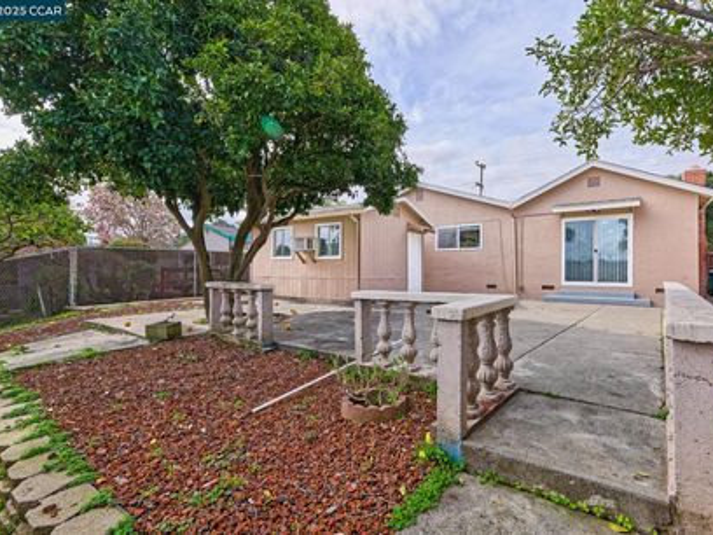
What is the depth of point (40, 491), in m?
2.230
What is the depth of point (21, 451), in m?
2.688
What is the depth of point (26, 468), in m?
2.459
